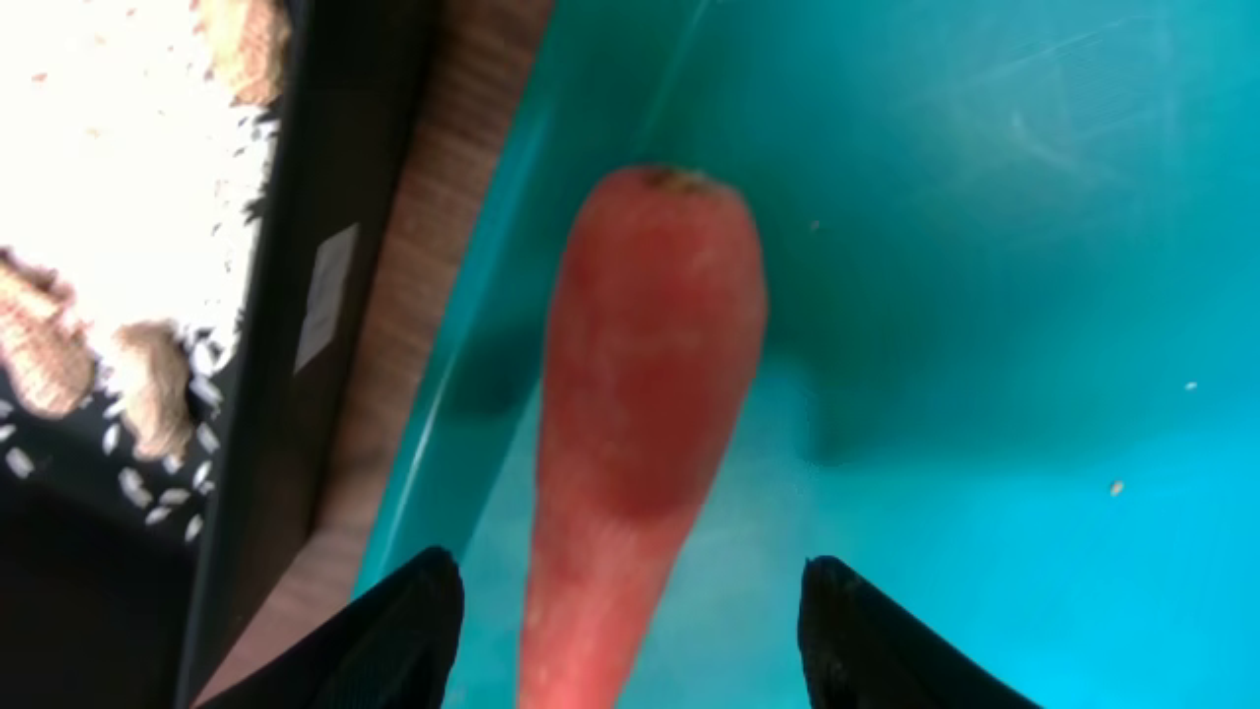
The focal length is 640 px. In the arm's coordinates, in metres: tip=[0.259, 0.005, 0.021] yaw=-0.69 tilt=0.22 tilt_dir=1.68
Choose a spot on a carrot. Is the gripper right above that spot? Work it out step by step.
Carrot: pixel (658, 298)
Where the gripper would land: (627, 575)
Gap right in the image ≈ 0.005 m
Gap up in the image ≈ 0.044 m
Image right, in the arm's axes = (cos(yaw), sin(yaw)) = (cos(-0.69), sin(-0.69)) = (0.771, -0.637)
Image up, in the arm's axes = (-sin(yaw), cos(yaw)) = (0.637, 0.771)
Move = gap right × image right + gap up × image up = 0.005 × (0.771, -0.637) + 0.044 × (0.637, 0.771) = (0.032, 0.031) m
Target = tip + move = (0.259, 0.005) + (0.032, 0.031) = (0.291, 0.036) m
Length of the move = √(0.032² + 0.031²) = 0.045 m
Lined up (within 0.02 m)? 0.045 ≥ 0.02, so no
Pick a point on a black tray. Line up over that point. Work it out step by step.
Black tray: pixel (128, 603)
Where the gripper would land: (627, 575)
Gap right in the image ≈ -0.113 m
Gap up in the image ≈ -0.033 m
Image right, in the arm's axes = (cos(yaw), sin(yaw)) = (cos(-0.69), sin(-0.69)) = (0.771, -0.637)
Image up, in the arm's axes = (-sin(yaw), cos(yaw)) = (0.637, 0.771)
Move = gap right × image right + gap up × image up = -0.113 × (0.771, -0.637) + (-0.033) × (0.637, 0.771) = (-0.108, 0.047) m
Target = tip + move = (0.259, 0.005) + (-0.108, 0.047) = (0.151, 0.052) m
Length of the move = √((-0.108)² + 0.047²) = 0.118 m
Lined up before moving (within 0.02 m)? 0.118 ≥ 0.02, so no
